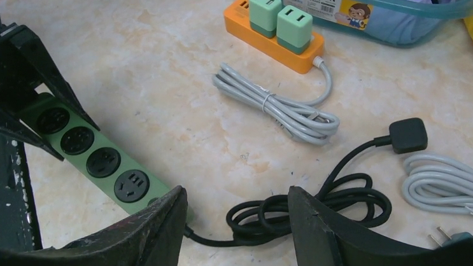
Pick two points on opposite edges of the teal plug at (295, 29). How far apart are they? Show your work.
Real span: about 4.4 cm
Endpoints: (277, 26), (311, 32)
Span in pixels = sqrt((311 - 277)^2 + (32 - 26)^2) = 35 px
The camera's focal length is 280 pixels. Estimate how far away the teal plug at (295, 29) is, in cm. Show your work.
Distance from the camera = focal length * real span / span in pixels = 280 * 4.4 / 35 = 35.2 cm
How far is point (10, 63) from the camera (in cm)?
26.8
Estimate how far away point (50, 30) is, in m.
0.492
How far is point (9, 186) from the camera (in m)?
0.365
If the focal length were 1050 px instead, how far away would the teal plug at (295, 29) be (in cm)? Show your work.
Distance from the camera = focal length * real span / span in pixels = 1050 * 4.4 / 35 = 132.0 cm
